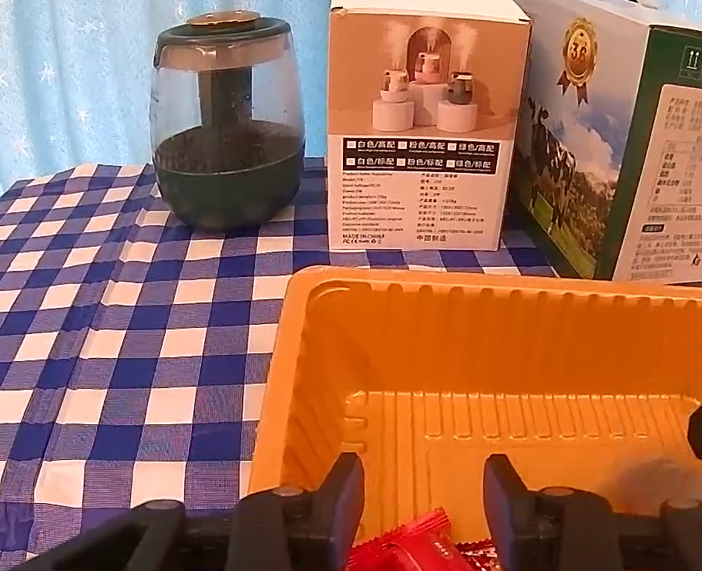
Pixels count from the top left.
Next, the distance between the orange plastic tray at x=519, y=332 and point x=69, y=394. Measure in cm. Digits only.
26.3
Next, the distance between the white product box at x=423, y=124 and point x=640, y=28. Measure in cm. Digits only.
16.1
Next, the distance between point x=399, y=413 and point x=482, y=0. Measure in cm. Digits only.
29.4
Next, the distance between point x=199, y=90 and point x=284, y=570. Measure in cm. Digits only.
39.6
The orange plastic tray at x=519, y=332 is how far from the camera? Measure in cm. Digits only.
29.3
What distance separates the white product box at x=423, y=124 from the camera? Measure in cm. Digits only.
38.3
